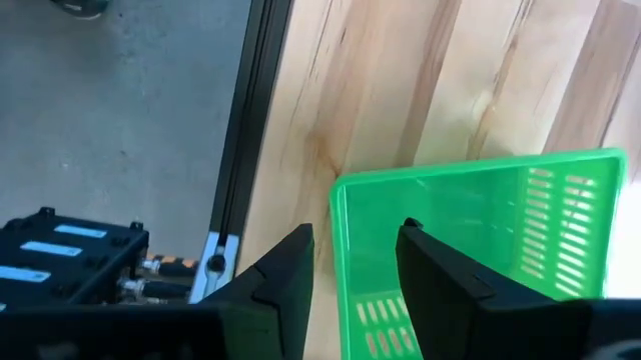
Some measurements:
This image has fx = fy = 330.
[request] What's the distance from my viewpoint to the spot at <138, 157>? Roughly is fine.
[reply] The spot at <138, 157> sits about 70cm away.
[request] Does the spot at <3, 53> lie farther from the camera than the spot at <600, 209>?
[reply] yep
[request] Out of the spot at <473, 316> and the spot at <164, 111>, which one is the farther away?
[reply] The spot at <164, 111> is farther.
